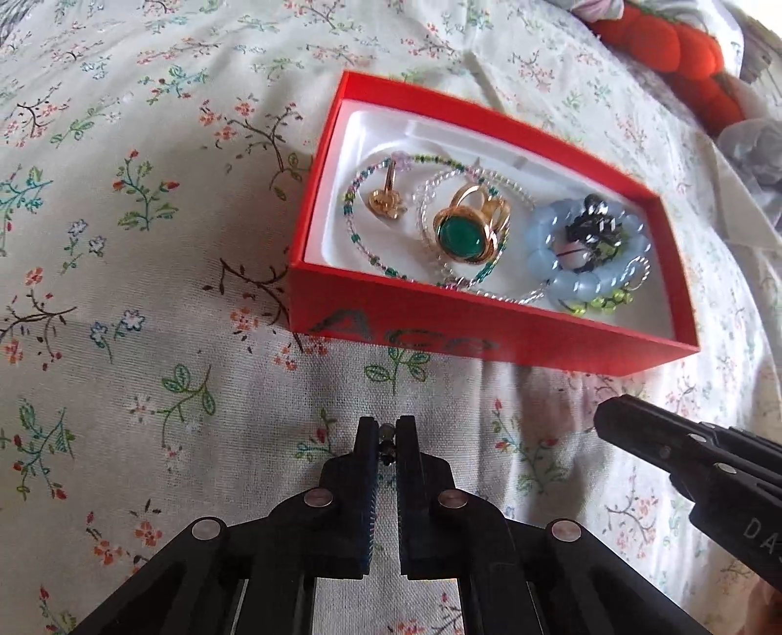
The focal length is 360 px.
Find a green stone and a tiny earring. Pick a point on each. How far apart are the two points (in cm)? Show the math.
Green stone: pixel (460, 237), depth ≈ 11.3 cm
Tiny earring: pixel (384, 201), depth ≈ 12.5 cm
Gap in the image plane ≈ 3.0 cm
Depth gap = 12.5 − 11.3 = 1.2 cm
Distance = √(gap in the image plane² + depth gap²) = √(3.0² + 1.2²) = 3.2 cm
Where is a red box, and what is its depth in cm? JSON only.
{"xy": [332, 303], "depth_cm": 10.4}
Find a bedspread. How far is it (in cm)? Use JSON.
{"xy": [161, 397], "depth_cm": 10.7}
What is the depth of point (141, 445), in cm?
9.9
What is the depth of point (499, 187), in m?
0.141
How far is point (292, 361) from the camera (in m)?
0.132
